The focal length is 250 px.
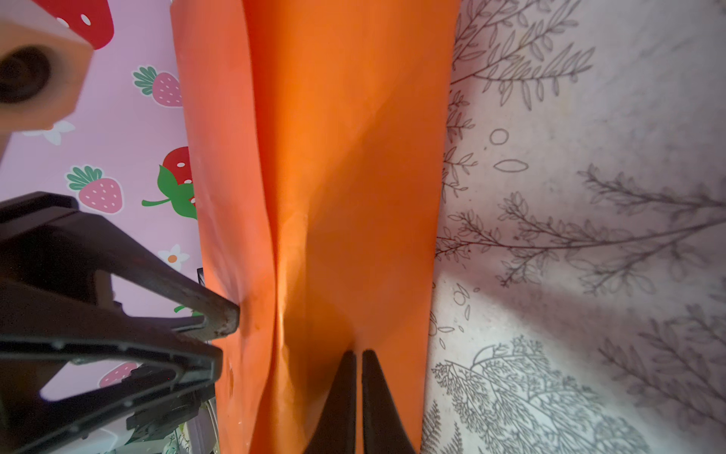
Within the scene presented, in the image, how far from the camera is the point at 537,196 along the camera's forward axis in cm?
9.1

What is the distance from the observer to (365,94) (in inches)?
2.85

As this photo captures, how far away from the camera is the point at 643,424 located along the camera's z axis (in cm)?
7.9

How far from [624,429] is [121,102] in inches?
30.30

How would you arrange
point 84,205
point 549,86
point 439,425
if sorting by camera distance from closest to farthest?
1. point 549,86
2. point 439,425
3. point 84,205

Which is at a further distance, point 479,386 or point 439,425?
point 439,425

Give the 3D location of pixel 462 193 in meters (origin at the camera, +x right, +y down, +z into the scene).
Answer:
(0.045, -0.012, 0.112)

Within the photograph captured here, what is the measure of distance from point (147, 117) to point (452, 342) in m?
0.70

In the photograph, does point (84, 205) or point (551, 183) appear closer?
point (551, 183)

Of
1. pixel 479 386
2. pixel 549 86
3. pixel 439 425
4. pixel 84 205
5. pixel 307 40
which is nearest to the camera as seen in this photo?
pixel 307 40

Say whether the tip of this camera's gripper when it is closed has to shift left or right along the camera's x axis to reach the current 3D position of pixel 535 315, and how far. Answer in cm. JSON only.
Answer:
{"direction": "right", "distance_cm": 6.7}

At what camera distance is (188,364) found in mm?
104

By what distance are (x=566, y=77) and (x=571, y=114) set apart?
1.1cm

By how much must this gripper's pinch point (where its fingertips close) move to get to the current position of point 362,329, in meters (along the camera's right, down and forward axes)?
(0.001, -0.013, 0.003)

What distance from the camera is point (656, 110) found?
0.07m

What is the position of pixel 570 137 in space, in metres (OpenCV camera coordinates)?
(0.069, -0.026, 0.082)

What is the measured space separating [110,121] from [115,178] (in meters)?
0.11

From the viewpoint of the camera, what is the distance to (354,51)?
0.219 feet

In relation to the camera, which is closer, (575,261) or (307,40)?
(307,40)

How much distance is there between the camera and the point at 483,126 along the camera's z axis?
101mm

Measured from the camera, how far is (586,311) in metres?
0.09

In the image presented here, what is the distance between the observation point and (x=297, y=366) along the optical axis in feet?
0.28

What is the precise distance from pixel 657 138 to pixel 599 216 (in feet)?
0.07

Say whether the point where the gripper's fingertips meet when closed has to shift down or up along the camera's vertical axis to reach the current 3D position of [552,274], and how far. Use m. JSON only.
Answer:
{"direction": "up", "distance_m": 0.034}

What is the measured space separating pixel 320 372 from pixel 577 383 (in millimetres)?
91

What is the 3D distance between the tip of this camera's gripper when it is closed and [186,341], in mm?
68

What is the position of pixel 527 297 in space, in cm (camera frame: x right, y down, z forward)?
(6.5, 2.7, 9.8)
